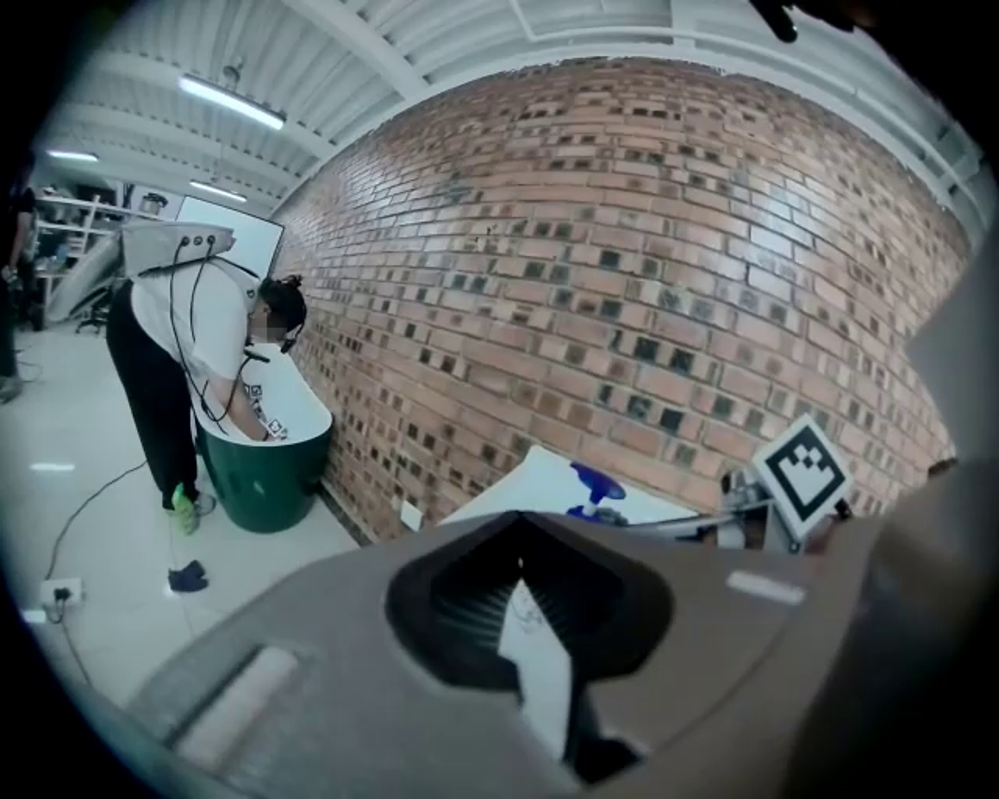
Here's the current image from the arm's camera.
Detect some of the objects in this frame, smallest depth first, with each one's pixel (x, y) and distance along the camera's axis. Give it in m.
1. blue plastic object: [600, 484]; 0.152 m
2. white board: [545, 481]; 0.465 m

